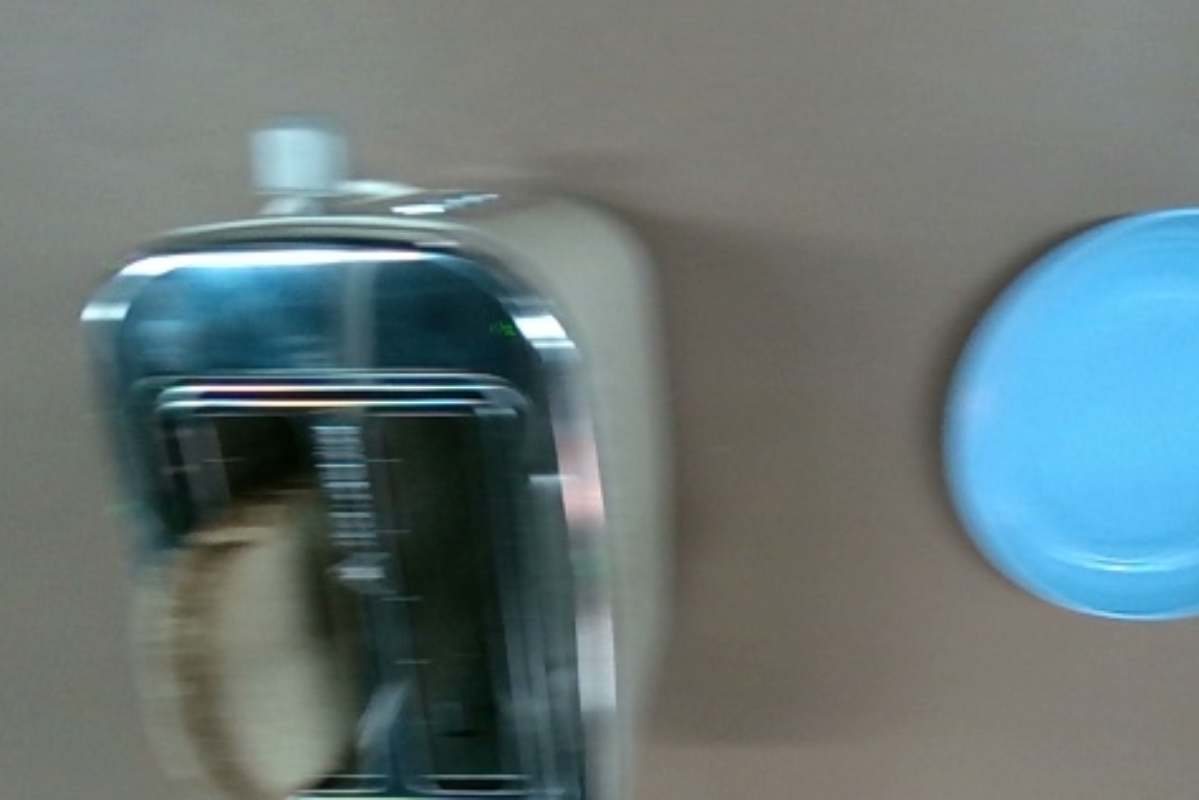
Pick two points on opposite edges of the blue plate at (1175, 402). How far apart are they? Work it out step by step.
True span: about 19.9 cm
Opposite edges: (1172, 210), (1172, 617)
Span in pixels = 617 - 210 = 407 px
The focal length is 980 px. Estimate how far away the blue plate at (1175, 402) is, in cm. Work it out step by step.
Distance from the camera = focal length * true span / span in pixels = 980 * 19.9 / 407 = 47.9 cm
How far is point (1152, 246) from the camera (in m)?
0.435
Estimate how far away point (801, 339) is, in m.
0.468
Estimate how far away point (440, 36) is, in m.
0.423
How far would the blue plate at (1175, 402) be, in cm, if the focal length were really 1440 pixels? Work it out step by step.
Distance from the camera = focal length * true span / span in pixels = 1440 * 19.9 / 407 = 70.4 cm
